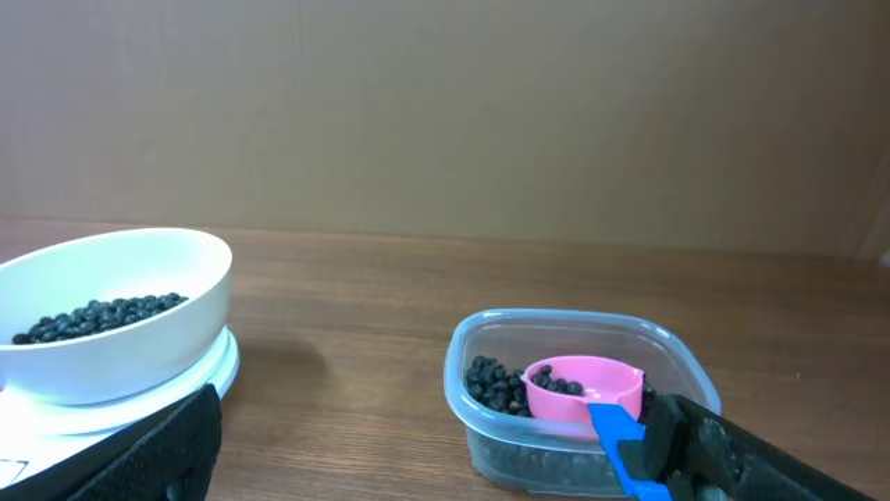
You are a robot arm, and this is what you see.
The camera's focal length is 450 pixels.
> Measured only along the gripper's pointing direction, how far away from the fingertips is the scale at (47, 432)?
about 13.3 centimetres
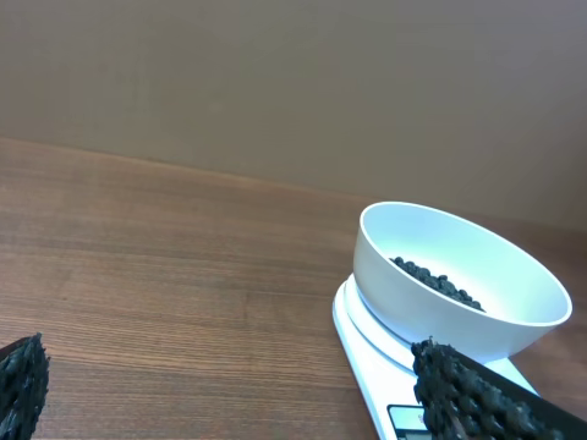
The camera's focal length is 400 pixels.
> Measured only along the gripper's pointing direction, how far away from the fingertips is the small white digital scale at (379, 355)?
about 16.6 centimetres
